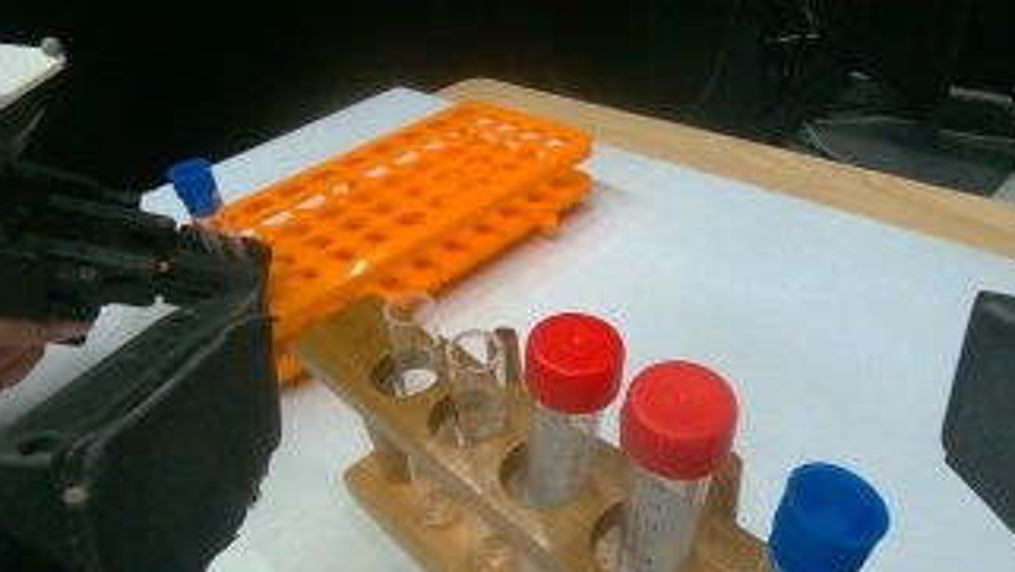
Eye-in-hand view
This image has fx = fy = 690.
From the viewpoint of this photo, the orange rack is 36.6 centimeters away.
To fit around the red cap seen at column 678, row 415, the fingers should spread 1.9 centimeters.
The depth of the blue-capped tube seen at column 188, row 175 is 27.0 centimeters.
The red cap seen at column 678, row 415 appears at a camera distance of 12.4 centimeters.
